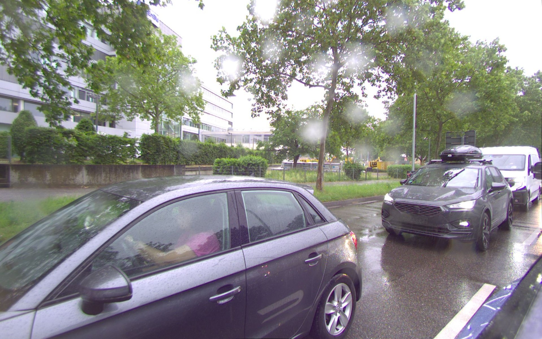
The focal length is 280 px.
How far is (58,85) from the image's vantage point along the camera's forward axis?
773 centimetres

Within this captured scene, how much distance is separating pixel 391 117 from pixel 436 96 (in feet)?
17.7

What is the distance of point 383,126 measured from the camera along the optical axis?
92.4 ft

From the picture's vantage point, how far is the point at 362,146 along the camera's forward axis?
51.8 meters

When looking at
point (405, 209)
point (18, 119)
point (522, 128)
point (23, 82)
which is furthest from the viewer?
point (522, 128)

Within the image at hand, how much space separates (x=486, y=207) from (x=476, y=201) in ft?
0.73

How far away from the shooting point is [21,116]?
14.3 m

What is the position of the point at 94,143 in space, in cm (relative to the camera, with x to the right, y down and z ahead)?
(-953, -124, 1549)

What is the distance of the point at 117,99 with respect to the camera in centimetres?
2917

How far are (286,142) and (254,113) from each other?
729 inches

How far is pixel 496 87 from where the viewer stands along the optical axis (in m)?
18.9

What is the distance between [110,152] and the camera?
52.4 feet

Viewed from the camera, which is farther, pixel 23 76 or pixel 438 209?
pixel 23 76

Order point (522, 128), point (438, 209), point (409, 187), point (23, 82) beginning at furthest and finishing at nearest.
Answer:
point (522, 128) > point (23, 82) > point (409, 187) > point (438, 209)

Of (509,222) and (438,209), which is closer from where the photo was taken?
(438,209)

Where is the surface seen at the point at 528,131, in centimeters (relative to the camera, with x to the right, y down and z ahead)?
(3520, -446, 3776)

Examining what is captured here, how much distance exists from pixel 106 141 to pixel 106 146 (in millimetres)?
284

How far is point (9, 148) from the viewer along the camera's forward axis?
13.2m

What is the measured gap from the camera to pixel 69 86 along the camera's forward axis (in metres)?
7.97

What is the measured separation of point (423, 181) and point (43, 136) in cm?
1657

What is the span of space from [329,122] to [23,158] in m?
17.1

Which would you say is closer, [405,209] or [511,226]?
[405,209]

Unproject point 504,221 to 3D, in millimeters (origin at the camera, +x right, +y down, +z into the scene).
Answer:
(5864, 1323, 6934)
